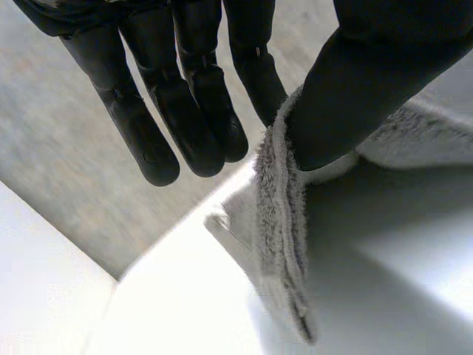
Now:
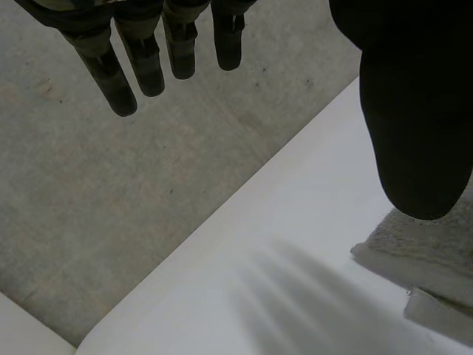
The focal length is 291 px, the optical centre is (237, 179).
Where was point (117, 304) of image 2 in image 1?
[155, 243]
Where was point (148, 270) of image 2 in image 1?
[185, 211]
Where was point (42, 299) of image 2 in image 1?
[85, 232]
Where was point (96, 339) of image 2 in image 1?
[136, 271]
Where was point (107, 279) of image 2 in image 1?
[146, 217]
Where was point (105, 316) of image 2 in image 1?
[144, 253]
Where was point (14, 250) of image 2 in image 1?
[58, 182]
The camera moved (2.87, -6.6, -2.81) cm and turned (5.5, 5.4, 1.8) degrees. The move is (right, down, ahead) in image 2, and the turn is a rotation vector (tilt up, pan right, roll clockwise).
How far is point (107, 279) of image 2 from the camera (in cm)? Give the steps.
Match in image 1: (146, 217)
Lens distortion: small
Without the rotation = (146, 217) rotated by (-5.5, -5.4, -1.8) degrees = (115, 251)
Shift in y = 251 - 279 = -28 px
Pixels from centre = 251 - 179 = 72 px
Depth = (focal length * move down - pixels from centre * move ahead) / shift = (291 * (-6.6) - 72 * (-2.81)) / (-28) = (-1920.6 - (-202.32)) / (-28) = -1718.28 / (-28) = 61.4 cm
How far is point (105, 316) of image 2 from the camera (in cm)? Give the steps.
Match in image 1: (144, 253)
Lens distortion: small
Without the rotation = (144, 253) rotated by (-5.5, -5.4, -1.8) degrees = (112, 290)
Shift in y = 290 - 316 = -26 px
Pixels from centre = 290 - 179 = 111 px
Depth = (focal length * move down - pixels from centre * move ahead) / shift = (291 * (-6.6) - 111 * (-2.81)) / (-26) = (-1920.6 - (-311.91)) / (-26) = -1608.69 / (-26) = 61.9 cm
